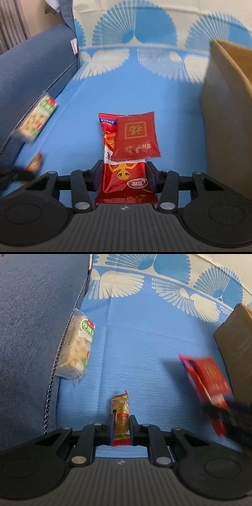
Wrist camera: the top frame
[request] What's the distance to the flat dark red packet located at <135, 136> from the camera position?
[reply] 16 centimetres
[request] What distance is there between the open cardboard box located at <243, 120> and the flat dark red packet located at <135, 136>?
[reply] 11 centimetres
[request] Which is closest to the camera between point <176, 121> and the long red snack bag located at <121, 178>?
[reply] the long red snack bag located at <121, 178>
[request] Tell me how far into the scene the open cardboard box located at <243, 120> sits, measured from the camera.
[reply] 10 centimetres
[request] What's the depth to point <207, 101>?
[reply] 23 centimetres
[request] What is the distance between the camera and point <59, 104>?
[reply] 32 centimetres
